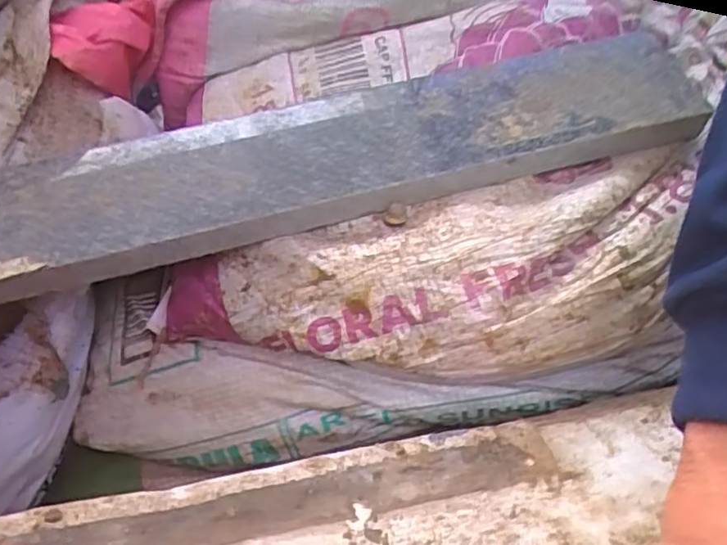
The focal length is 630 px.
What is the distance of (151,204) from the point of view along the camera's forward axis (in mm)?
295

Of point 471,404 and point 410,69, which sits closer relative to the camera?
point 471,404

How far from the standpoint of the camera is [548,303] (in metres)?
0.281

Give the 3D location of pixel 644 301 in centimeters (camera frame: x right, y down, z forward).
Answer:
(12.5, 1.3, 29.1)

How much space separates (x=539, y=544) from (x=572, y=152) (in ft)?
0.617

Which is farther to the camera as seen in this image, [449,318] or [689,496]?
[449,318]

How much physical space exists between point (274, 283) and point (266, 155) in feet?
0.213

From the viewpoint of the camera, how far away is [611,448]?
0.261 metres

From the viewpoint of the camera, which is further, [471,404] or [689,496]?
[471,404]

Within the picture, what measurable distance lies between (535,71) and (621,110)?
48 millimetres

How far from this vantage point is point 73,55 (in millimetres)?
343

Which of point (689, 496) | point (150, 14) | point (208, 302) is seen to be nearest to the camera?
point (689, 496)

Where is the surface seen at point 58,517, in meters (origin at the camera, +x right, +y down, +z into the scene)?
(-0.117, 0.095, 0.234)

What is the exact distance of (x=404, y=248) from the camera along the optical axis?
11.40 inches

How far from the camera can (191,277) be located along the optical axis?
1.048 feet

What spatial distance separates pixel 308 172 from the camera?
30.2cm

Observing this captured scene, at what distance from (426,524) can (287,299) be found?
0.118 m

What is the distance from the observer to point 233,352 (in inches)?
12.71

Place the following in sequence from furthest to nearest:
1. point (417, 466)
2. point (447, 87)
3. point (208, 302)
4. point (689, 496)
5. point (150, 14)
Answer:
point (150, 14)
point (447, 87)
point (208, 302)
point (417, 466)
point (689, 496)

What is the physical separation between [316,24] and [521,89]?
12.5 centimetres

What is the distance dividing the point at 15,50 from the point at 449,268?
272 mm

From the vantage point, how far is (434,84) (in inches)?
13.52

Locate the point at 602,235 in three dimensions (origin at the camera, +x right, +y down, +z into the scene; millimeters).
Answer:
(112, -17, 305)
